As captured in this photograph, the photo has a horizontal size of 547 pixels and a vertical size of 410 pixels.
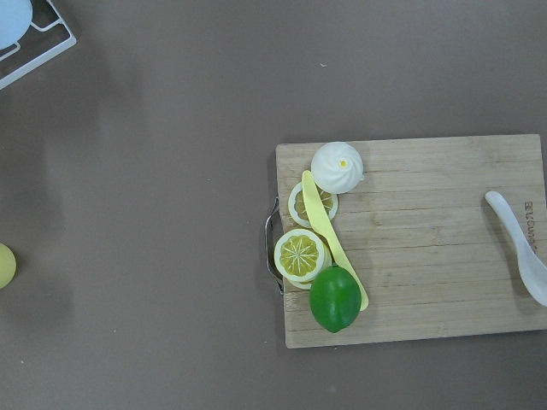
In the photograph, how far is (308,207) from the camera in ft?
1.502

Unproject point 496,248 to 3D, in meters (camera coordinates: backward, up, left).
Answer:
(-0.480, -0.050, -0.269)

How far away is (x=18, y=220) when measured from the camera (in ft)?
1.507

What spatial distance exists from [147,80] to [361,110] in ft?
0.863

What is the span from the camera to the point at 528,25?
516 mm

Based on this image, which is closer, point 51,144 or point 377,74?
point 51,144

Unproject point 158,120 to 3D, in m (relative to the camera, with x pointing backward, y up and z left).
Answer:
(-0.477, 0.105, 0.138)

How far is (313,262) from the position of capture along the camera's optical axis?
0.447m

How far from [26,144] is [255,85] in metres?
0.280

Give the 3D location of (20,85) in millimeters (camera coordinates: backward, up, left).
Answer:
(-468, 144, 300)

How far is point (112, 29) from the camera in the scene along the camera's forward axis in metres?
0.479

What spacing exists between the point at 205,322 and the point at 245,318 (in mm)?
47

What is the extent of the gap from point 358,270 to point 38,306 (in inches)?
14.69

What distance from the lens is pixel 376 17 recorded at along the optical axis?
19.79 inches

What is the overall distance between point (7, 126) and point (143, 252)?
0.217 metres

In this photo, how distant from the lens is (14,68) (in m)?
0.465

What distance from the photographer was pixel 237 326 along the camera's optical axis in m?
0.470

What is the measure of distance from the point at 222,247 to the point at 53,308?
0.674ft

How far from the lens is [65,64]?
0.473 m
